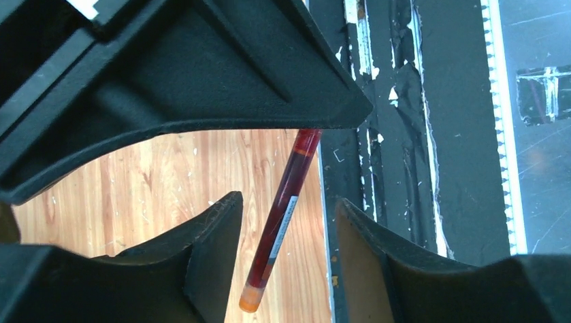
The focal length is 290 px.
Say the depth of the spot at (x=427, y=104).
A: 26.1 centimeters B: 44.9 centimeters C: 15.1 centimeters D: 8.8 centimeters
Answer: A
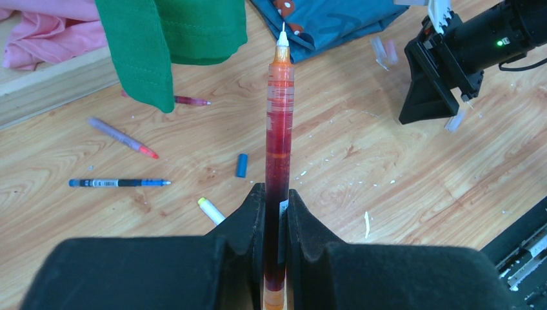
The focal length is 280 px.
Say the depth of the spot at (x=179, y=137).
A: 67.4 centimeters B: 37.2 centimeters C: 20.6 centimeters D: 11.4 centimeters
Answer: B
